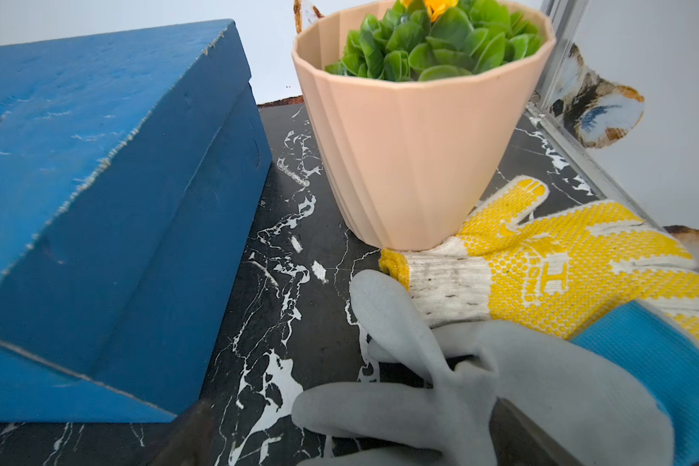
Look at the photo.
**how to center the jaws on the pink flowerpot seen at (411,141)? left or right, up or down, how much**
26 mm right / 73 mm up.

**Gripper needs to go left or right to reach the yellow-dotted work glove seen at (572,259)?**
Right.

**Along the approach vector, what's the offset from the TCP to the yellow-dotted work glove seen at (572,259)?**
97 mm.

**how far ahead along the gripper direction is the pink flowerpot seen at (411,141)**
78 mm.

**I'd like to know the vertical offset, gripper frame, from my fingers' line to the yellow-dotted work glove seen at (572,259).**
4 mm up.

